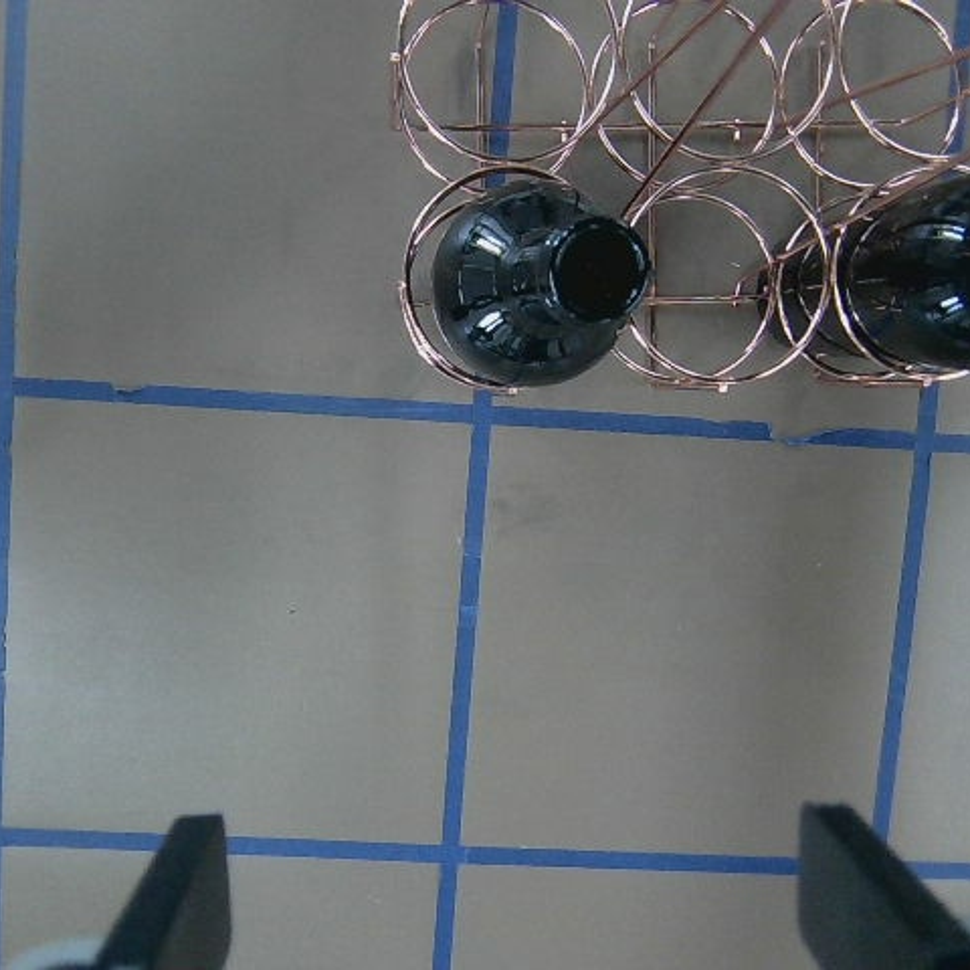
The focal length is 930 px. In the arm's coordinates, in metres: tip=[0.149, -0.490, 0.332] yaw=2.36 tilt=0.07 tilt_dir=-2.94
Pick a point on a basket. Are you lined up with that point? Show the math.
Basket: at (694, 124)
Spot straight below the gripper: (439, 571)
Error right in the image ≈ 0.132 m
Error up in the image ≈ 0.225 m
Image right, in the arm's axes = (cos(yaw), sin(yaw)) = (cos(2.36), sin(2.36)) = (-0.710, 0.704)
Image up, in the arm's axes = (-sin(yaw), cos(yaw)) = (-0.704, -0.710)
Move = error right · image right + error up · image up = 0.132 · (-0.710, 0.704) + 0.225 · (-0.704, -0.710) = (-0.252, -0.067) m
Target = tip + move = (0.149, -0.490) + (-0.252, -0.067) = (-0.103, -0.557) m
Length of the move = √((-0.252)² + (-0.067)²) = 0.261 m
Lined up (within 0.02 m)? 0.261 ≥ 0.02, so no
